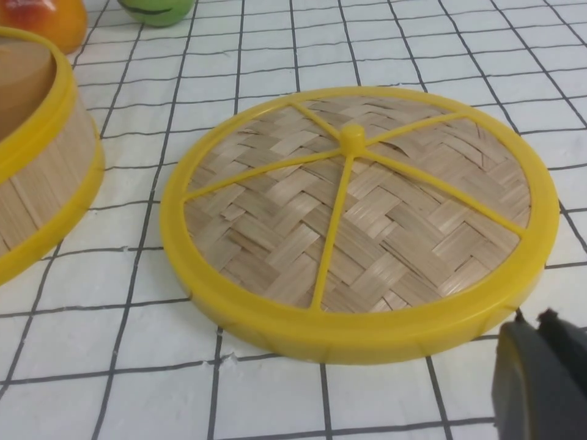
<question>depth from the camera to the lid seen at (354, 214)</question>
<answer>Approx. 293 millimeters</answer>
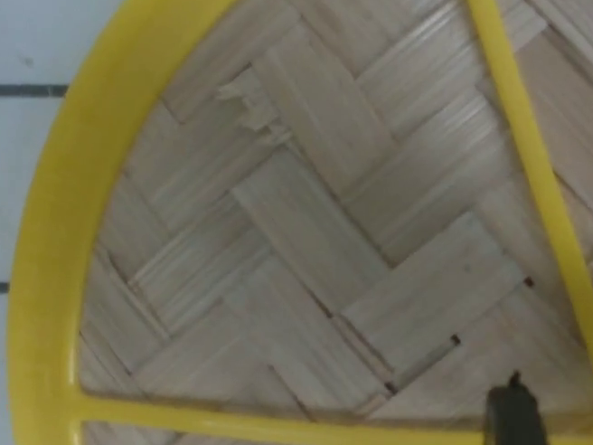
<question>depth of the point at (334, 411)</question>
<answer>Approx. 178 millimeters</answer>
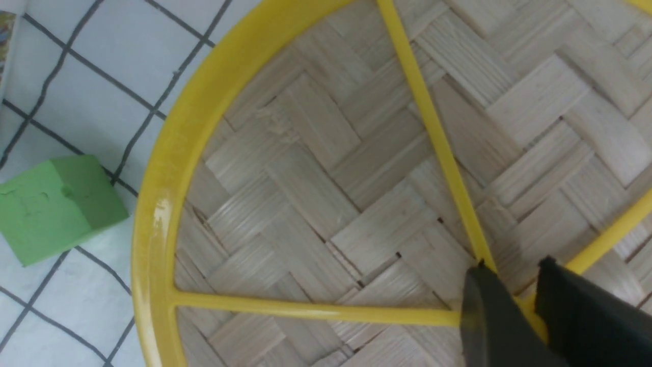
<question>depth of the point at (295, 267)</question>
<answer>Approx. 154 millimeters</answer>
